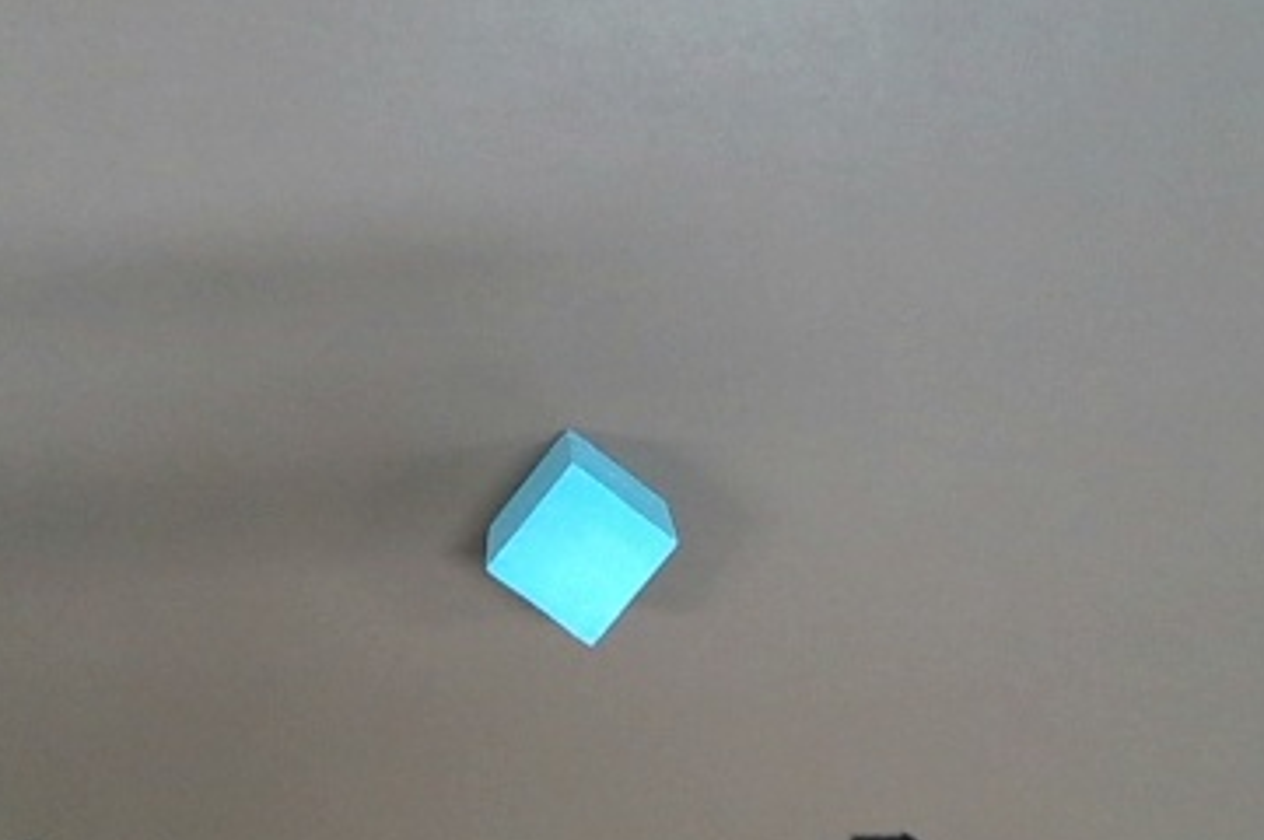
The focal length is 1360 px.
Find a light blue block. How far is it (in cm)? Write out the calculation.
Position in the image: (586, 533)
Opposite edges: (518, 489), (642, 587)
Size in pixels = sqrt((642 - 518)**2 + (587 - 489)**2) = 158 px
Actual size ~ 6.8 cm
Distance from the camera = focal length * actual size / size in pixels = 1360 * 6.8 / 158 = 58.5 cm
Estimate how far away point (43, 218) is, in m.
0.603
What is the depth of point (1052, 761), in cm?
66.2
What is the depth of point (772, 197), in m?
0.604
